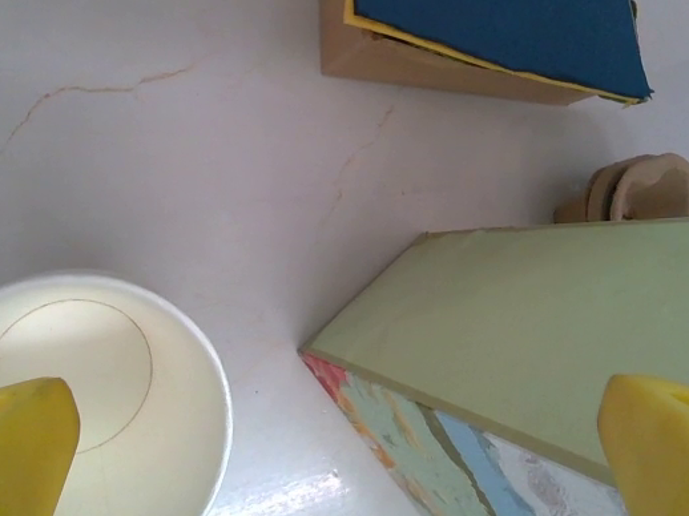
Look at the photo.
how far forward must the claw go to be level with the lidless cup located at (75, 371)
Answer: 9 centimeters.
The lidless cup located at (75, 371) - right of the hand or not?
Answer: No.
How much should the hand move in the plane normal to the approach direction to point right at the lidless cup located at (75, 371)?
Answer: Left 11 centimeters / down 8 centimeters.
